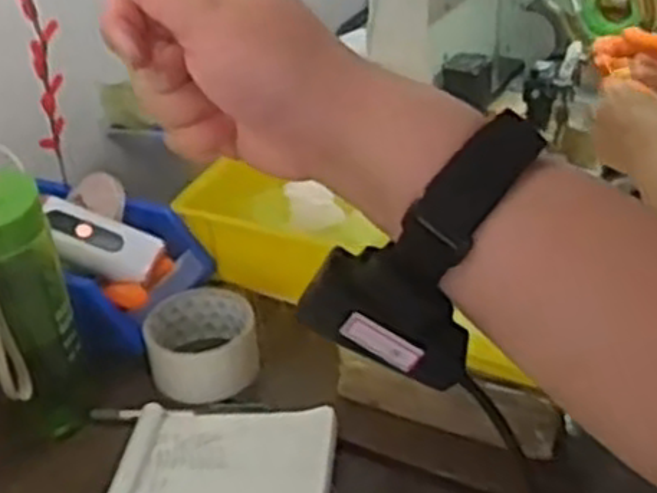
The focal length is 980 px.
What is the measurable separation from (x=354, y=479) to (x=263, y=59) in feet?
1.282

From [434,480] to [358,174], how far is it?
1.180 ft

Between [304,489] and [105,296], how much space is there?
228 millimetres

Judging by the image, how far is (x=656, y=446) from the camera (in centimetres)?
35.9

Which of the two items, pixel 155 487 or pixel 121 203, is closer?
pixel 155 487

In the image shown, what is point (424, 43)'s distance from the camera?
3.042 ft

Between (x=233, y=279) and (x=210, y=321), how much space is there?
68 mm

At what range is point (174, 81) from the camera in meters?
0.390

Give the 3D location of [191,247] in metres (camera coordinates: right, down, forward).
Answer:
(-0.117, 0.002, 0.843)

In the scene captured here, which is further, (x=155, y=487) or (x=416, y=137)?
(x=155, y=487)

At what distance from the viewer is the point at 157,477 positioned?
0.664m

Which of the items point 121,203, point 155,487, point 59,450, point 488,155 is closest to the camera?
point 488,155

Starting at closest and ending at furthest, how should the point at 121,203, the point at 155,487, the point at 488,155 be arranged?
the point at 488,155
the point at 155,487
the point at 121,203

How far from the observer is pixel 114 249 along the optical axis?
778 millimetres

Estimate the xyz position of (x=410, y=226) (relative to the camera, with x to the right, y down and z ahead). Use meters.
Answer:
(0.031, -0.007, 0.370)

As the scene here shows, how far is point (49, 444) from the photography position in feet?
2.421

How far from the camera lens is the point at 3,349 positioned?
0.656 metres

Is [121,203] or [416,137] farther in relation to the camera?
[121,203]

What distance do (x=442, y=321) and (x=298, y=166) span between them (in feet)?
0.275

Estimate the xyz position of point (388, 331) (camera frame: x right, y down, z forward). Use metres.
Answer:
(0.024, 0.034, 0.385)

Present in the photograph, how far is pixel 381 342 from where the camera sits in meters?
0.388

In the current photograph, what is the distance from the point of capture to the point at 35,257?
26.86 inches

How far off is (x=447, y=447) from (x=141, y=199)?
1.103 ft
